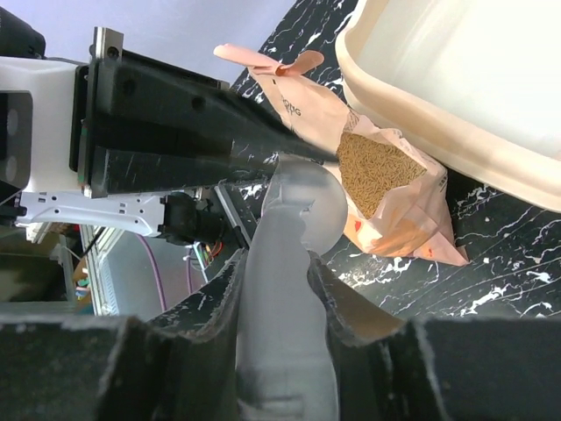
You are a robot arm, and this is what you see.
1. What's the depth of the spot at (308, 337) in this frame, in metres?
0.092 metres
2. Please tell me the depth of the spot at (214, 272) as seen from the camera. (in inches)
27.2 inches
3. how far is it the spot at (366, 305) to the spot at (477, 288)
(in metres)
0.384 metres
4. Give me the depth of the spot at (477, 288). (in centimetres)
40.3 centimetres
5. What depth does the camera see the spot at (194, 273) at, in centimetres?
73.1 centimetres
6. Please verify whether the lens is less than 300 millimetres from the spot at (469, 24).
nope
